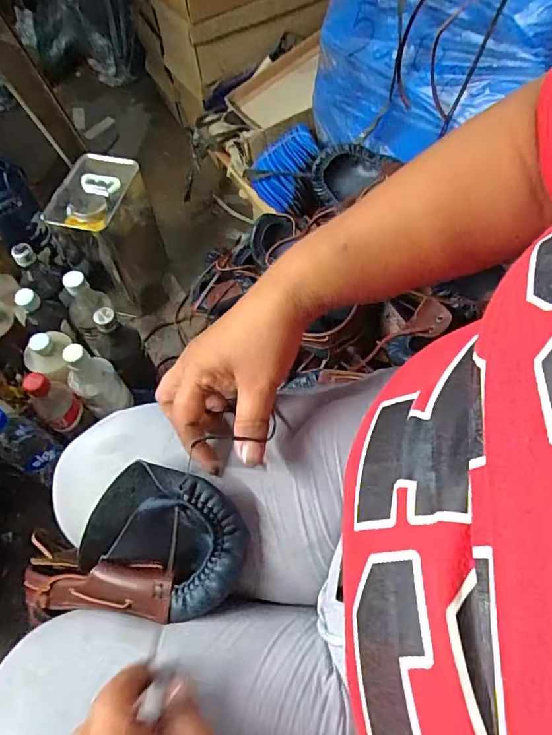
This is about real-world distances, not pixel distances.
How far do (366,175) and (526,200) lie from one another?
36.8cm

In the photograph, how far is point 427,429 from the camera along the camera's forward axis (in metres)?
0.23

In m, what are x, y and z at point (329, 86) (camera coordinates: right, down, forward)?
(0.076, -0.398, 0.701)

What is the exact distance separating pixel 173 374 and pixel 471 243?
21.4 cm

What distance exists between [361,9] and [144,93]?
0.84 metres

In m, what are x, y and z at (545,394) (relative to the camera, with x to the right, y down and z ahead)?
(0.084, 0.009, 0.154)

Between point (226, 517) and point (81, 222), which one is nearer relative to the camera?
point (226, 517)

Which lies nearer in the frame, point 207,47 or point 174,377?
point 174,377

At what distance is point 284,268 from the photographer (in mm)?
324

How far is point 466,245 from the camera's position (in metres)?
0.31

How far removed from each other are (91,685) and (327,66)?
2.488 ft

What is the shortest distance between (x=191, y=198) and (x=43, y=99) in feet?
1.06

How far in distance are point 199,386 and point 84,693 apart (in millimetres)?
193

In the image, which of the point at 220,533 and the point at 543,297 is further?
the point at 220,533

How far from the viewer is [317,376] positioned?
2.304ft

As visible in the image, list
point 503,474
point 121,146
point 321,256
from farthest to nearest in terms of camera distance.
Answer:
point 121,146 > point 321,256 > point 503,474

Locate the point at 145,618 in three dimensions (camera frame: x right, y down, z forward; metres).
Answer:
(-0.091, 0.176, 0.346)

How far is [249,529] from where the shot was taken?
1.125ft

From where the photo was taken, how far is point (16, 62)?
2.635 feet

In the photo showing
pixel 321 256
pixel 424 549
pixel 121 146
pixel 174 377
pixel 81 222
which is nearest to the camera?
pixel 424 549

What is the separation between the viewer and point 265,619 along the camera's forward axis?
0.34m

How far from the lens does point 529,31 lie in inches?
17.86

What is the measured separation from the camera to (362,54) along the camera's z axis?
63.3 centimetres
